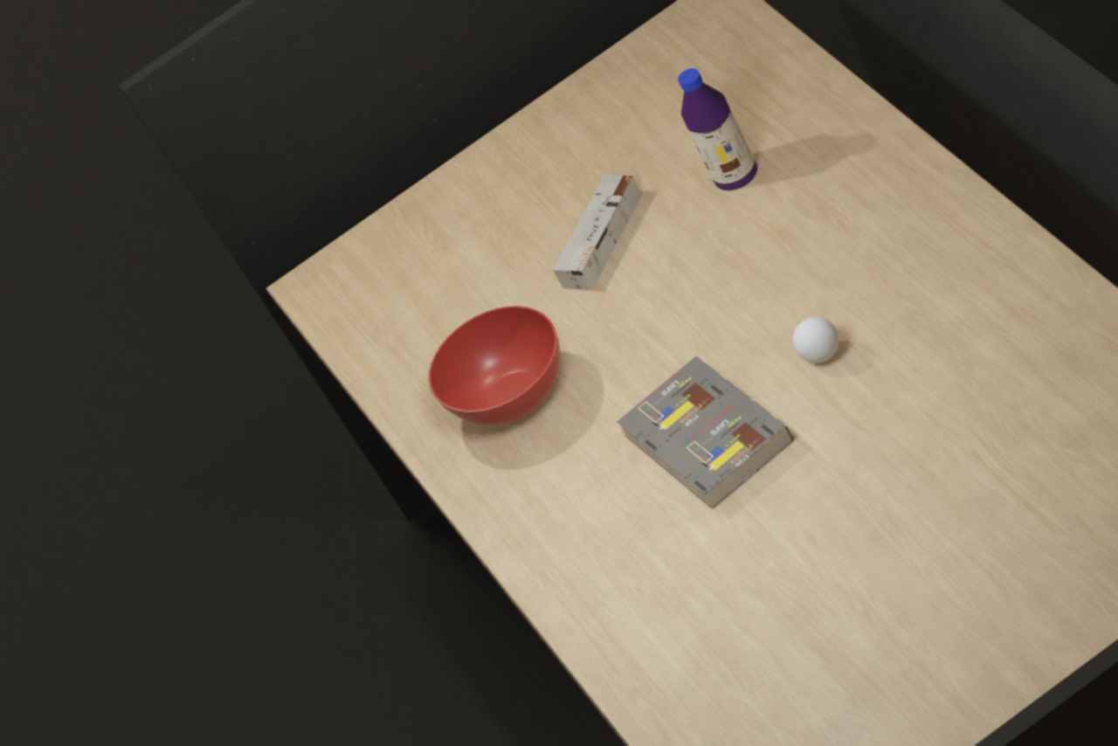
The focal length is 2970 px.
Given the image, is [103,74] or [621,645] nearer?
[621,645]

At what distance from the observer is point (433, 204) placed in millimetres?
4192

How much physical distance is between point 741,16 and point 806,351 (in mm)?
726

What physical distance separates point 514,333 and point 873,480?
0.59 m

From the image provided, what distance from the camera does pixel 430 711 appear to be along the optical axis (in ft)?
14.39

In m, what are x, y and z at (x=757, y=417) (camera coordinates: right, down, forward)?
(0.243, 0.055, 3.632)

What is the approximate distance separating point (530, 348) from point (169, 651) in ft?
3.58

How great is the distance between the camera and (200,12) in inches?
229.94

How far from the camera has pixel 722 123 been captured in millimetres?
3893

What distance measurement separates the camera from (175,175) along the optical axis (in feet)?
18.10

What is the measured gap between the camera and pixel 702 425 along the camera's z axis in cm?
365.9

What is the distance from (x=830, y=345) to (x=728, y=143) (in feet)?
1.27

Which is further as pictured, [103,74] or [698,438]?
[103,74]

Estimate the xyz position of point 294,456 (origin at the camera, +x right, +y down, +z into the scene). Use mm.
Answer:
(-433, 137, 4873)

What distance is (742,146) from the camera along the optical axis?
3937 mm

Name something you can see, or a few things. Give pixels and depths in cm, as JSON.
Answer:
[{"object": "bowl", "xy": [496, 365], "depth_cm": 390.1}, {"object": "bottle", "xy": [715, 133], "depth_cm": 389.7}]

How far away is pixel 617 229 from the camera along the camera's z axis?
3.99 metres

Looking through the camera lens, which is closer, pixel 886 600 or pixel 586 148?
pixel 886 600
